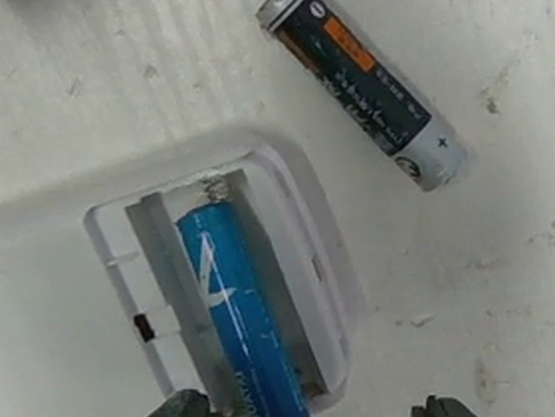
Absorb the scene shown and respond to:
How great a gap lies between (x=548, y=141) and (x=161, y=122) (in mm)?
69

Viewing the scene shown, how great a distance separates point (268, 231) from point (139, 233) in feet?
0.073

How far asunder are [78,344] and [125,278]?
16 millimetres

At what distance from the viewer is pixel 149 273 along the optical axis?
15.3 cm

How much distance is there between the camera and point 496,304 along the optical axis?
16.2 cm

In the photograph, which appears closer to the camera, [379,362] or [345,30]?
[345,30]

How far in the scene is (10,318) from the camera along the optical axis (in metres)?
0.156

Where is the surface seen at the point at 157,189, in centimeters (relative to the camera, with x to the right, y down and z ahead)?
(-2.0, -0.3, 15.0)

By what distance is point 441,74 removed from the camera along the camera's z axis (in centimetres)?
15.0

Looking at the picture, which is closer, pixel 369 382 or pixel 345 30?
pixel 345 30

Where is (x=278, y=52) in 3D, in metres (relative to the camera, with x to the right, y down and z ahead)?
(0.000, -0.026, 0.153)

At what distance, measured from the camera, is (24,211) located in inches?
6.24

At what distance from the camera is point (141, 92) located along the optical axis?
0.158 meters

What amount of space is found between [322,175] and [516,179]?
3.5cm

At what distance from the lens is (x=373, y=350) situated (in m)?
0.169

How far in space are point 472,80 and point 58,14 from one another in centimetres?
7.2

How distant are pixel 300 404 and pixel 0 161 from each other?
0.072 metres

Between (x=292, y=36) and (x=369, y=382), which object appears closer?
(x=292, y=36)

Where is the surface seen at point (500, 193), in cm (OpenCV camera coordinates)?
(4.1, -0.3, 15.6)

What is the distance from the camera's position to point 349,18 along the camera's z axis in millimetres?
149

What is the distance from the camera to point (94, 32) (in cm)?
15.6
